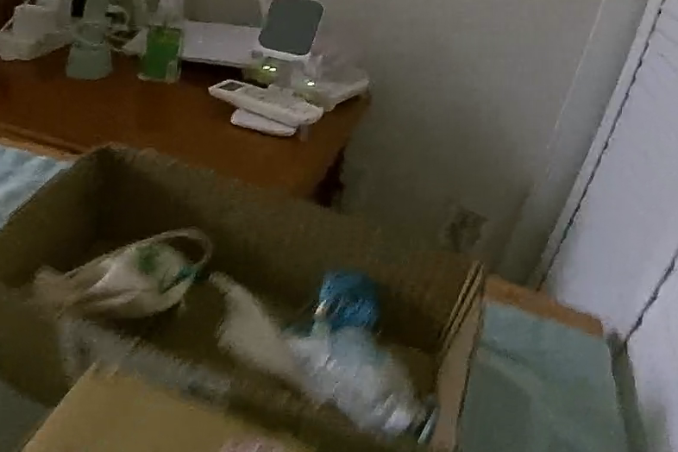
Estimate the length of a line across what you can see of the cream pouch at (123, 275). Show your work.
Physical span ≈ 3.4 cm
Edges: (116, 249), (137, 318)
Span in pixels = √((137 - 116)² + (318 - 249)²) = 72 px
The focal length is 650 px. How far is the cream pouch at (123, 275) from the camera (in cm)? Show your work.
Distance = focal length × physical span / span in pixels = 650 × 3.4 / 72 = 30.7 cm
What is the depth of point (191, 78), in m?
0.788
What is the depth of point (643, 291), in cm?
43.0
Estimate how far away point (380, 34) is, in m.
0.848
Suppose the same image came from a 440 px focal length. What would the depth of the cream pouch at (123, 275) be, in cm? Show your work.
Distance = focal length × physical span / span in pixels = 440 × 3.4 / 72 = 20.8 cm
